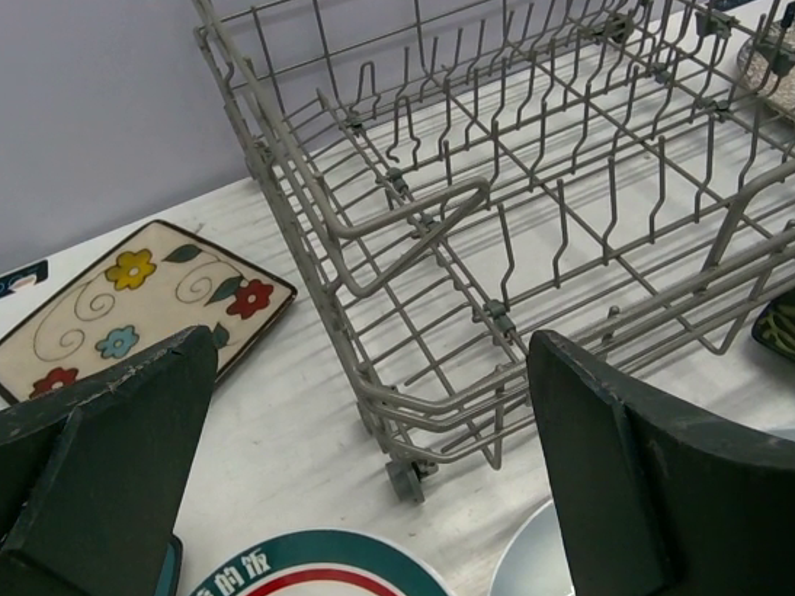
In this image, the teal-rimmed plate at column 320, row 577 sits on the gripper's left.
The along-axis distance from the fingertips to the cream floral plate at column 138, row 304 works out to 22.8 centimeters.
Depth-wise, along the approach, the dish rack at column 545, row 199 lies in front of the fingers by 31.5 centimeters.
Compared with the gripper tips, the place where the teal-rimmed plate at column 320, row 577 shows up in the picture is lower.
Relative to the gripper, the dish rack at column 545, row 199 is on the right.
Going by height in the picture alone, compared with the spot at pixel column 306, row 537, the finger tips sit higher.
